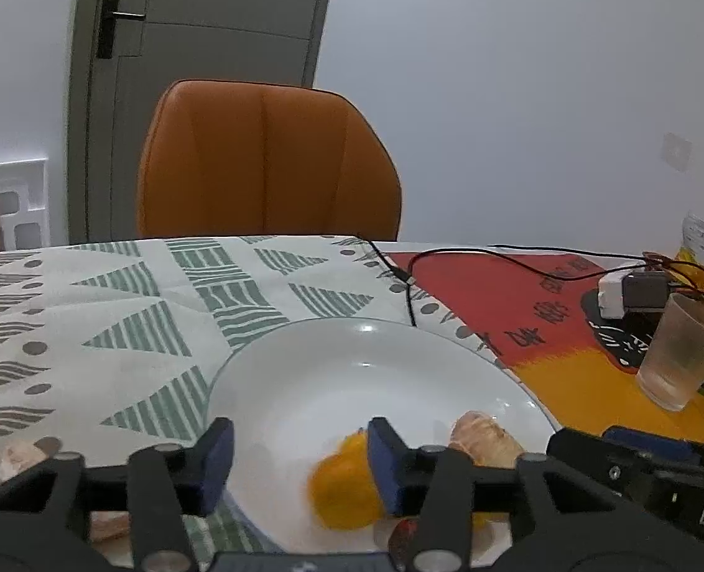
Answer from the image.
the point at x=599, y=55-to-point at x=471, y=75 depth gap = 31 cm
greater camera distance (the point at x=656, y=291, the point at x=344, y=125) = The point at x=344, y=125
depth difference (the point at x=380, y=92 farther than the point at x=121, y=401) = 110 cm
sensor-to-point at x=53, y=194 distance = 136 cm
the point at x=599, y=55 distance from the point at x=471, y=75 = 37 cm
